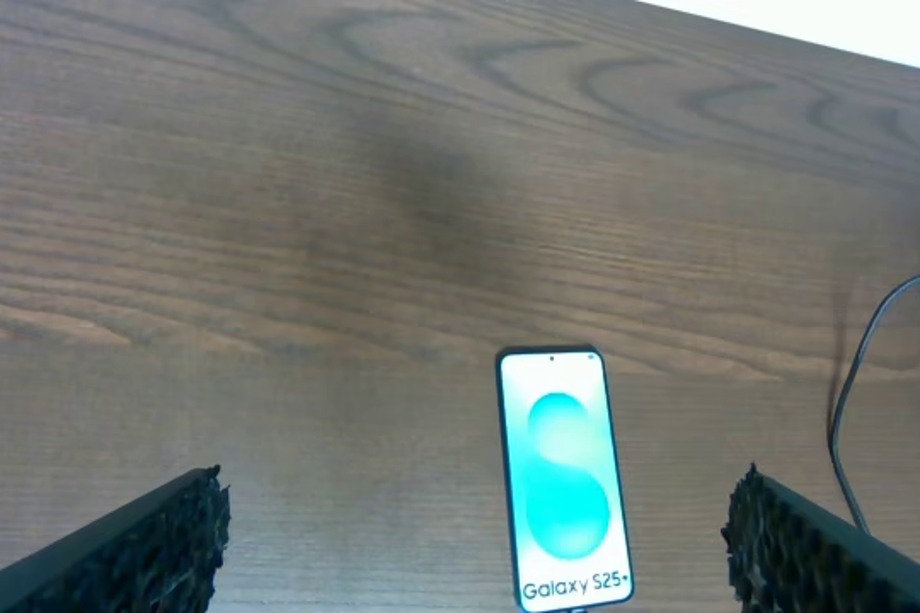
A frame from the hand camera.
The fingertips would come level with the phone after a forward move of 19 cm.
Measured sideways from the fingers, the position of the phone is 5 cm right.
